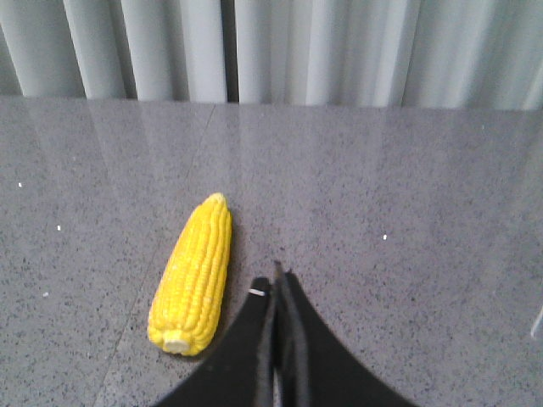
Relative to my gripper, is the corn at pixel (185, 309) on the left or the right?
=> left
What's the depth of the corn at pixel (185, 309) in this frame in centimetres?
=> 29.6
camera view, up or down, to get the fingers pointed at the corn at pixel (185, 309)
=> down
